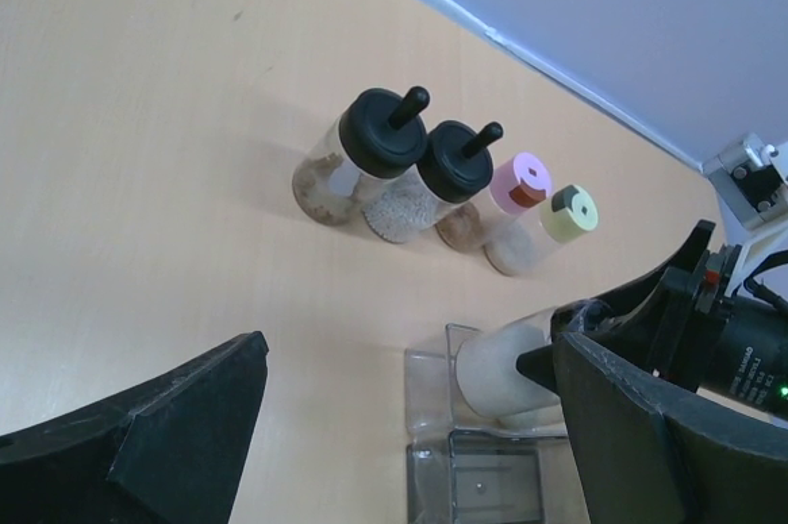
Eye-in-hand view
Query: From the tips of the fingers, how far forward along the approach axis is the yellow-green cap at (569, 215)? Roughly is fine.
Result: Roughly 0.27 m
Query: How much more must the gripper move forward for its fingers to be level with the pink cap at (522, 182)? Roughly is fine.
Result: Roughly 0.27 m
Query: Left/right offset of the pink cap at (522, 182) with respect to the end effector? Roughly is fine.
Result: Right by 0.08 m
Query: How far apart sideways are the gripper tips and the yellow-green cap at (569, 215), and in what direction? Roughly is fine.
Result: Right by 0.13 m
